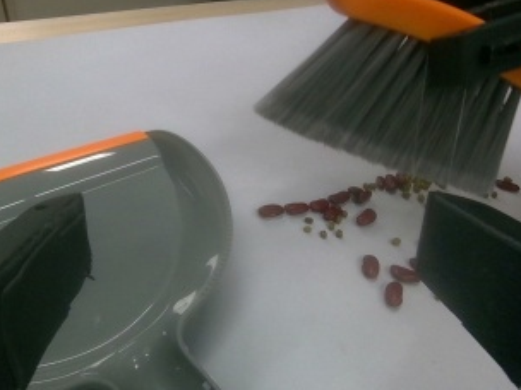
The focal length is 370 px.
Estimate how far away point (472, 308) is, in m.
0.075
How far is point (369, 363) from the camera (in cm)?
16.7
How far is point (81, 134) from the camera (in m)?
0.258
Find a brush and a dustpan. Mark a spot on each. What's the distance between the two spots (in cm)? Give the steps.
Brush: at (371, 98), depth ≈ 16.9 cm
Dustpan: at (144, 178), depth ≈ 22.9 cm
Offset across the image ≈ 12.0 cm
Depth offset = 22.9 - 16.9 = 6.0 cm
Straight-line distance = √(offset across the image² + depth offset²) = √(12.0² + 6.0²) = 13.4 cm
